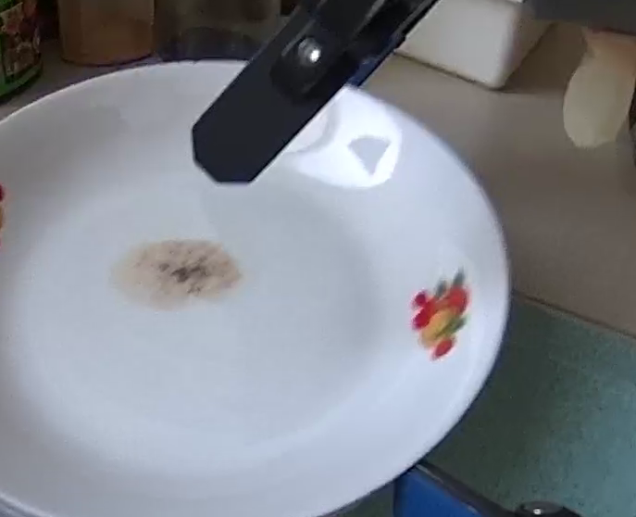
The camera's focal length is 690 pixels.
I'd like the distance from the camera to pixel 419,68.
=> Around 41.0 centimetres
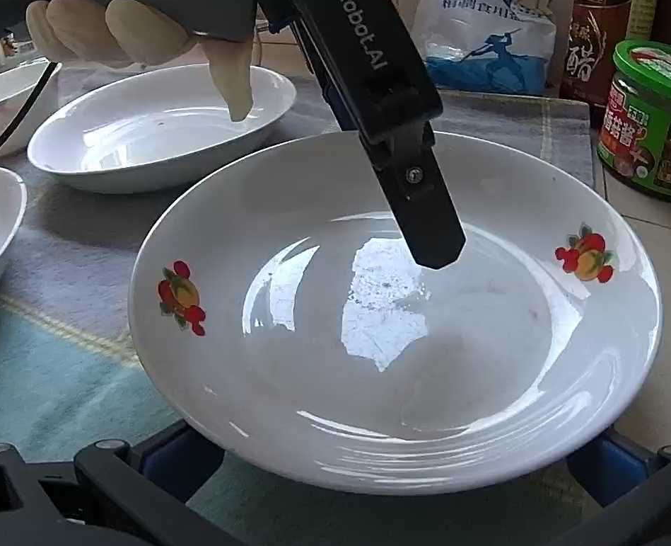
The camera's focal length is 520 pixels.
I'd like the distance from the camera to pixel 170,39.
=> Around 14.9 centimetres
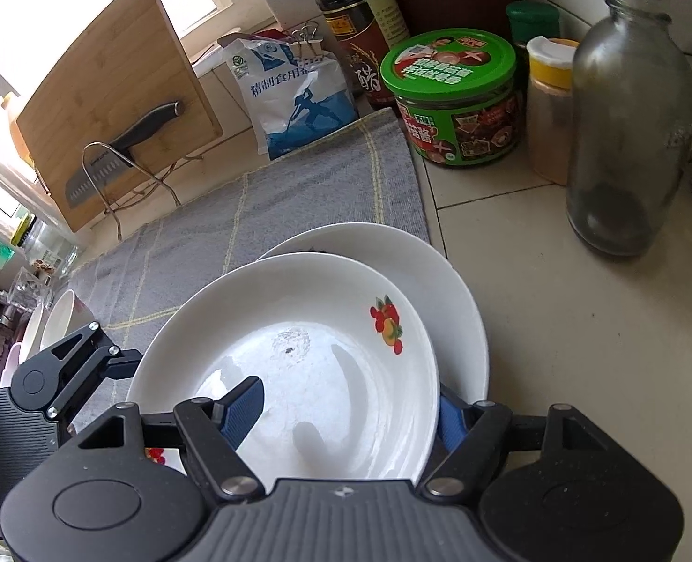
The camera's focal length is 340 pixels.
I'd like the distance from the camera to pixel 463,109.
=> Around 20.5 centimetres
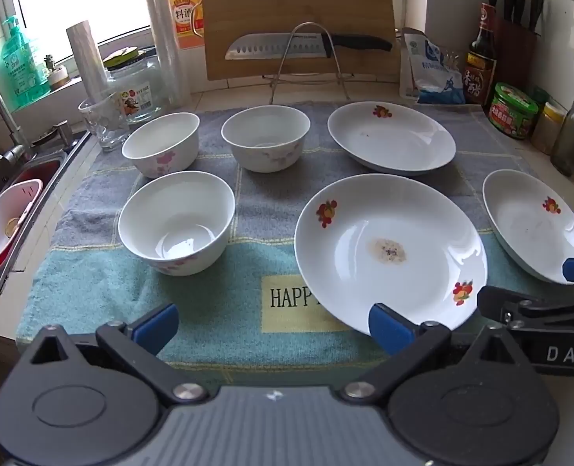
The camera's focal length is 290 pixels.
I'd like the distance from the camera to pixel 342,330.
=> Around 22.9 centimetres
